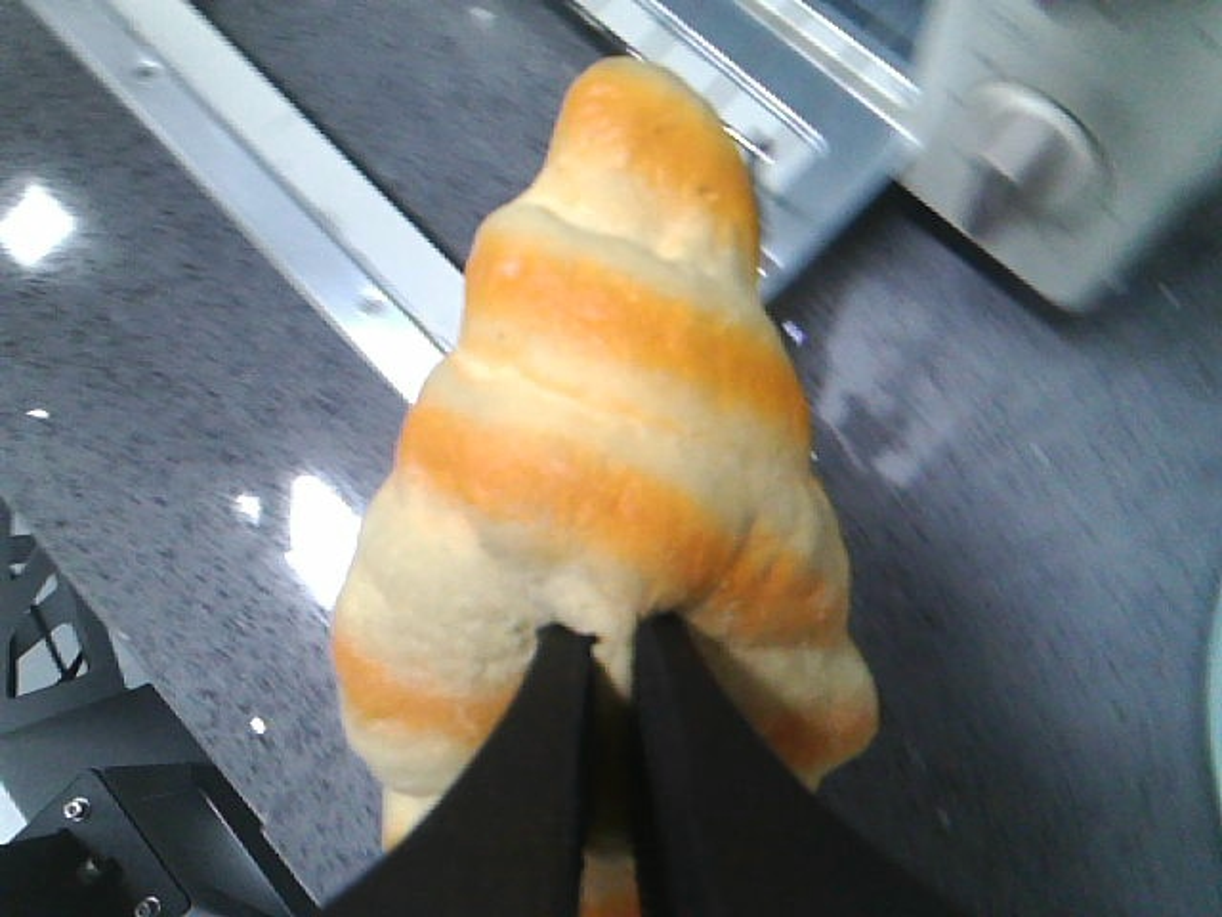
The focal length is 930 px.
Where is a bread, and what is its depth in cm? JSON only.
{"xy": [600, 472], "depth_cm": 11.2}
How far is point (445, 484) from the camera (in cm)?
11.6
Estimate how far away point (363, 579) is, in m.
0.118
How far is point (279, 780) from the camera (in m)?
0.284
